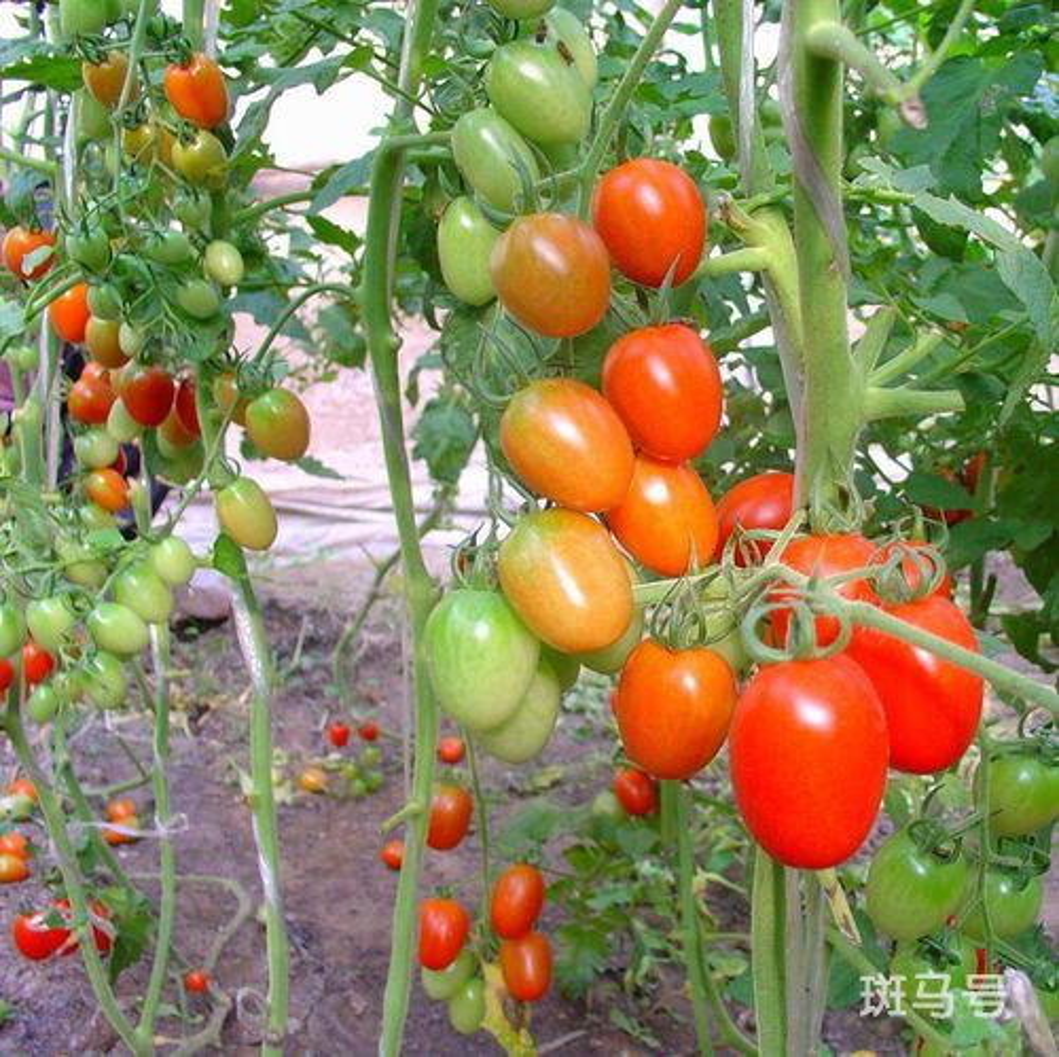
gripper opening for the orange tomato @ (x=666, y=517): 2.6 centimetres
the green tomato @ (x=479, y=657) physical width: 2.7 centimetres
the cluster of tomatoes @ (x=467, y=966) width, estimated: 7.2 centimetres
